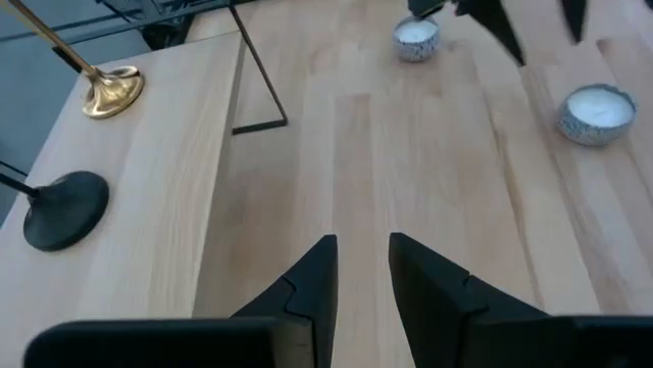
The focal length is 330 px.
Work out how far left or right the small patterned tealight tin located at (x=599, y=107) is from the claw. (in millimeters)
261mm right
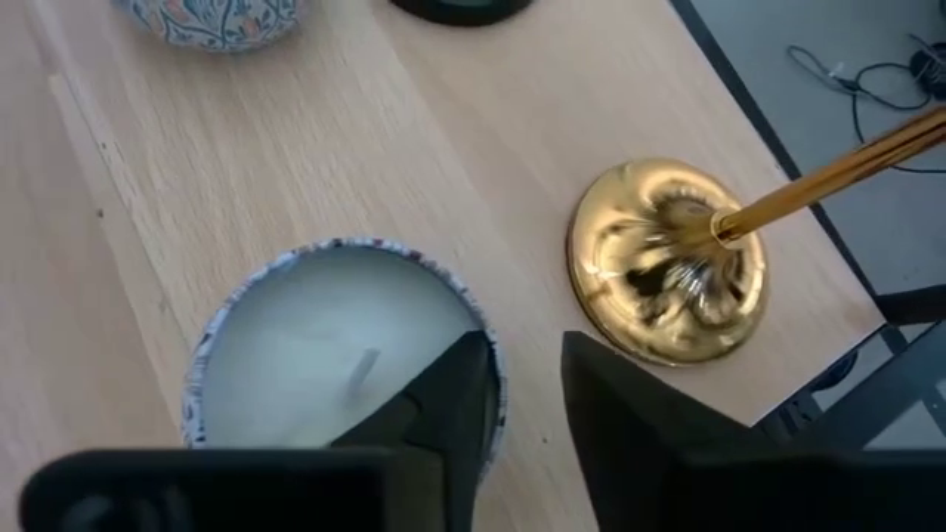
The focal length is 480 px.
Work out how far left or right the white tealight is from the claw. (in millimeters)
38mm left
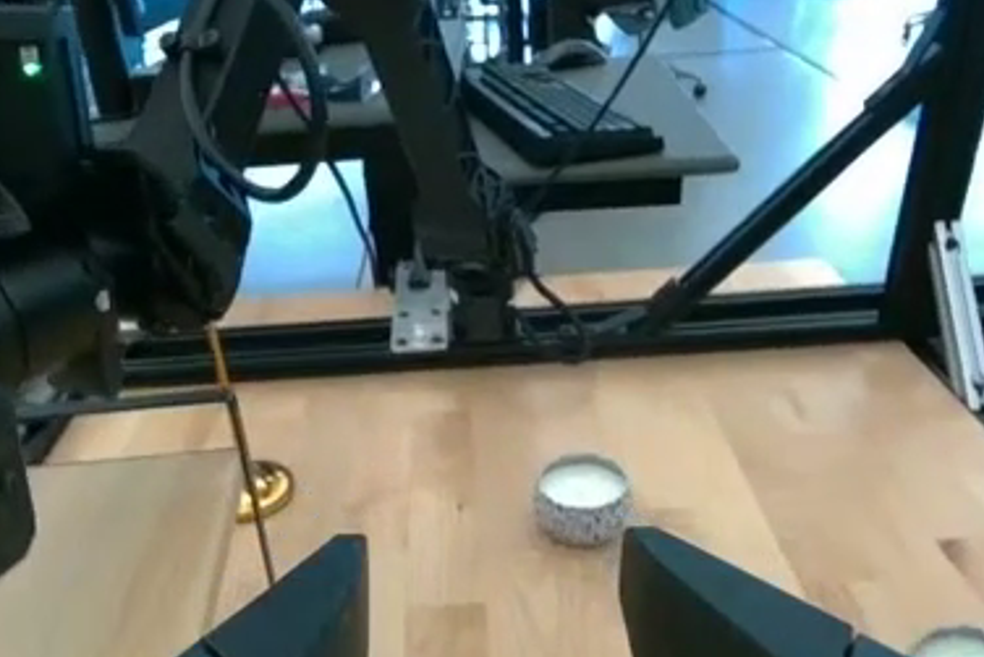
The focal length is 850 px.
Work out how far left or right the white tealight located at (x=964, y=653) is from the claw. (in millimeters)
260mm right
